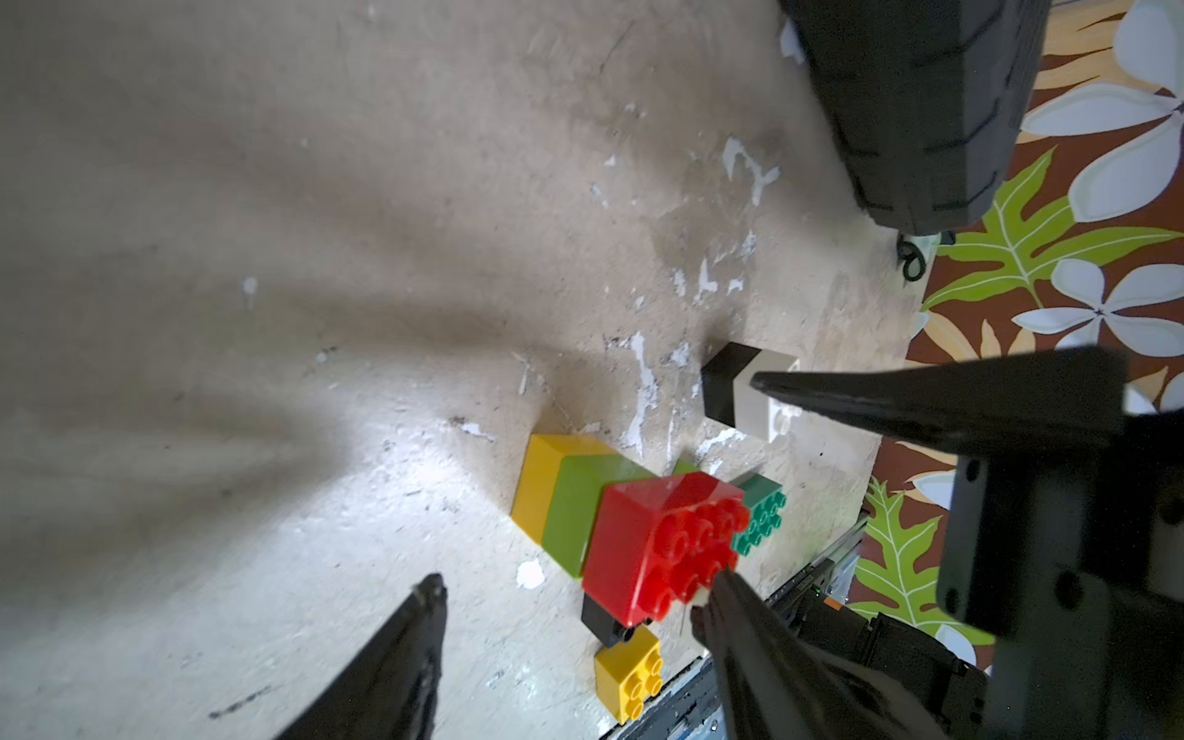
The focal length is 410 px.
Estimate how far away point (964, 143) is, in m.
0.23
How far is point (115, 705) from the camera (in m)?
0.09
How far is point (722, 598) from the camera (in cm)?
9.3
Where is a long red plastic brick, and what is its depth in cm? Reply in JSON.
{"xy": [668, 522], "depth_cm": 11.6}
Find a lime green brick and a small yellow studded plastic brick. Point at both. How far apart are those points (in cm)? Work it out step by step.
Lime green brick: at (594, 471), depth ~ 13.4 cm
Small yellow studded plastic brick: at (631, 661), depth ~ 21.5 cm
Offset across the image ~ 11.4 cm
Depth offset = 21.5 - 13.4 = 8.1 cm
Distance = sqrt(offset across the image**2 + depth offset**2) = sqrt(11.4**2 + 8.1**2) = 14.0 cm
